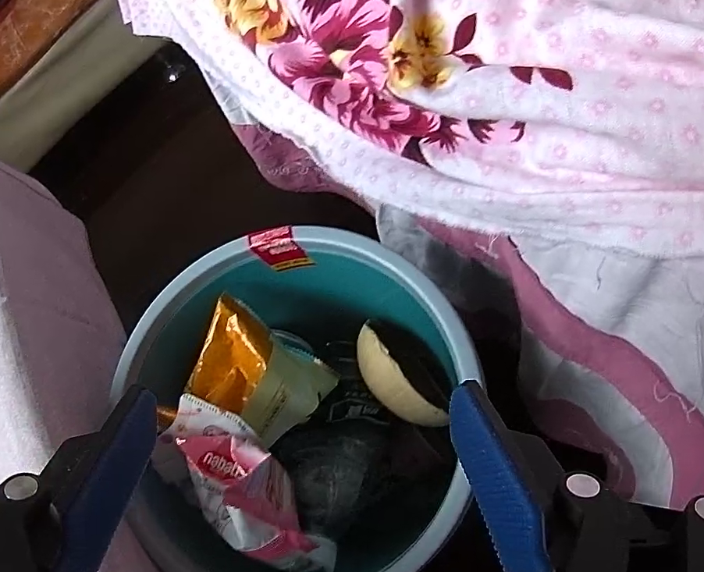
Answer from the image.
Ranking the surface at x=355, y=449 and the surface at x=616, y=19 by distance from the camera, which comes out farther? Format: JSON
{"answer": "surface at x=355, y=449"}
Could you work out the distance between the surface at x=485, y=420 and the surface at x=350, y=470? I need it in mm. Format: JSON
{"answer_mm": 242}
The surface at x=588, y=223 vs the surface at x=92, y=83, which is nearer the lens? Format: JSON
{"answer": "surface at x=588, y=223"}
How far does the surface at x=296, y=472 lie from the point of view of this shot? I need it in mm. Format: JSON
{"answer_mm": 316}
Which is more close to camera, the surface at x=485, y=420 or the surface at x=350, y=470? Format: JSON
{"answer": "surface at x=485, y=420"}
